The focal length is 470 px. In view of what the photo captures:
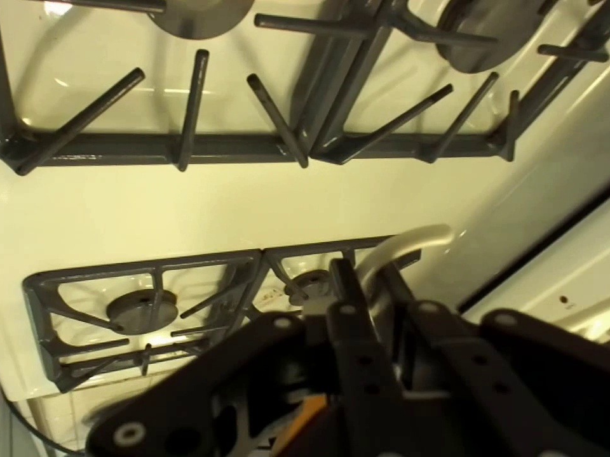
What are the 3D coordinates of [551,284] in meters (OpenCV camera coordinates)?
(0.246, 0.056, 0.478)

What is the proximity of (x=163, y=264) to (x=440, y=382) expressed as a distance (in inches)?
15.87

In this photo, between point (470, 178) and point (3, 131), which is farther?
point (470, 178)

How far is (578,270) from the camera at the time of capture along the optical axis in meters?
0.455

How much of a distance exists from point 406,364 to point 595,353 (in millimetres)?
44

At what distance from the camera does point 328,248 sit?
1.814ft

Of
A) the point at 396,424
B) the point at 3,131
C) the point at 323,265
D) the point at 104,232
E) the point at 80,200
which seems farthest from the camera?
the point at 323,265

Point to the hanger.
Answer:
(409,242)

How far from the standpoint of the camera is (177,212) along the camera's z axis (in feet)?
1.352

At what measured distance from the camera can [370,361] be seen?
97 millimetres

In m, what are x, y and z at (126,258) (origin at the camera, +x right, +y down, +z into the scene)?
(-0.174, 0.029, 0.445)

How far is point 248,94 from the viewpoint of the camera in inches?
13.77

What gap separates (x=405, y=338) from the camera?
0.131 meters

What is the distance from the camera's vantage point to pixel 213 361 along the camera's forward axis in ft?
0.336

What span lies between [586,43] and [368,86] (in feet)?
0.593

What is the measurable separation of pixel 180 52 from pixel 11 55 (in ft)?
0.324

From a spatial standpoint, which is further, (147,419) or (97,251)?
(97,251)

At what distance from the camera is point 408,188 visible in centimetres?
50.9
